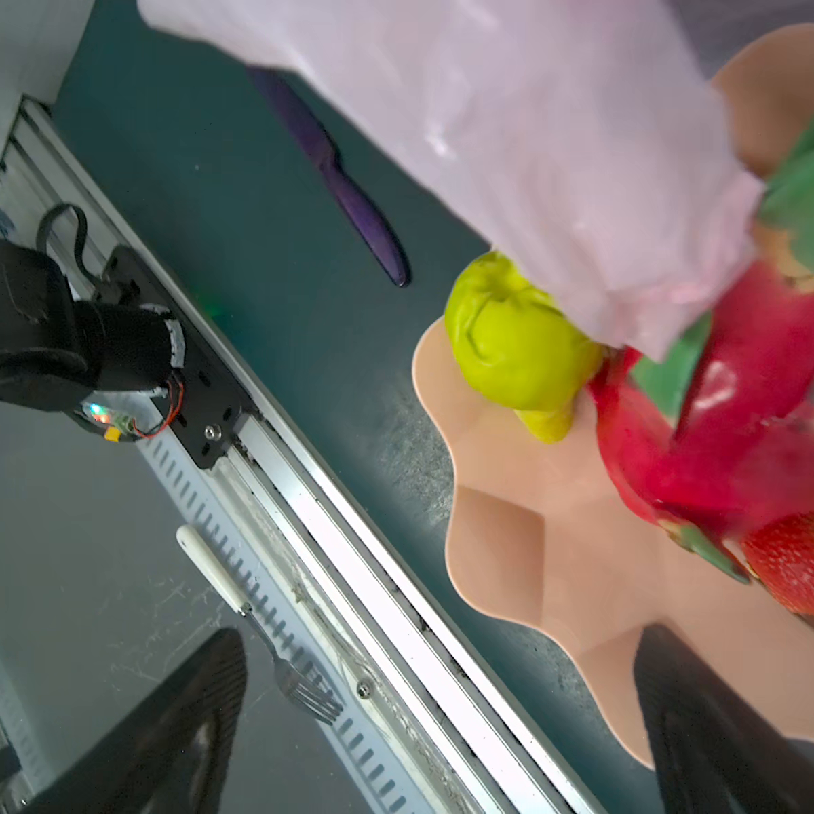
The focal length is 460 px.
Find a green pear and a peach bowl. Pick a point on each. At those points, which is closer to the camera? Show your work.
Green pear: pixel (513, 353), depth ~ 16.8 cm
Peach bowl: pixel (541, 550), depth ~ 22.9 cm
Depths: 16.8 < 22.9
Answer: green pear
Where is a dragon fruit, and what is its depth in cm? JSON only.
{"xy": [753, 422], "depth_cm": 13.9}
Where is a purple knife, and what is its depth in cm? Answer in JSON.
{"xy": [331, 169], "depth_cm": 31.8}
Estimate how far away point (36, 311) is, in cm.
25.7
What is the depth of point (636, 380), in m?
0.159
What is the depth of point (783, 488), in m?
0.145
